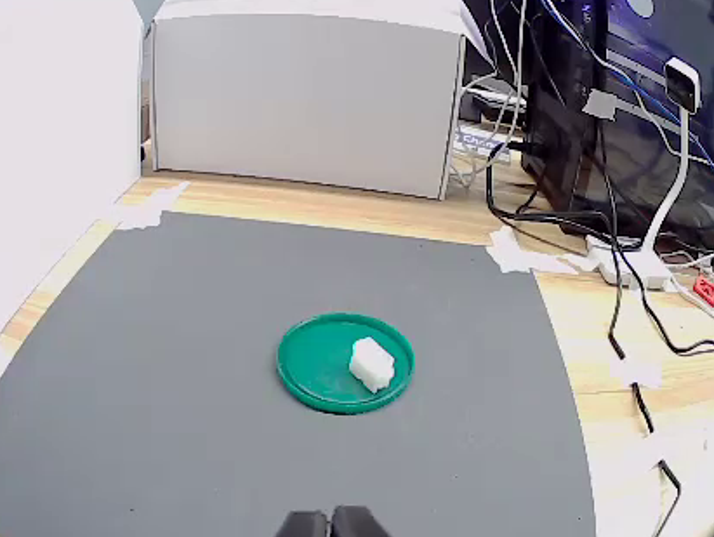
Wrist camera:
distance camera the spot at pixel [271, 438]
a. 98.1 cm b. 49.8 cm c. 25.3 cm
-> c
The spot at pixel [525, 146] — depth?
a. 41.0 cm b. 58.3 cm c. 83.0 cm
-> b
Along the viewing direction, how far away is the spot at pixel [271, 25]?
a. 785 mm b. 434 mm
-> b
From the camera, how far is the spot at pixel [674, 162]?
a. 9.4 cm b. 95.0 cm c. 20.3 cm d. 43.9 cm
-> d
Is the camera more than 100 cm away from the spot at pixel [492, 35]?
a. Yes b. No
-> b
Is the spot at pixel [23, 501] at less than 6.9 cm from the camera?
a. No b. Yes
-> a
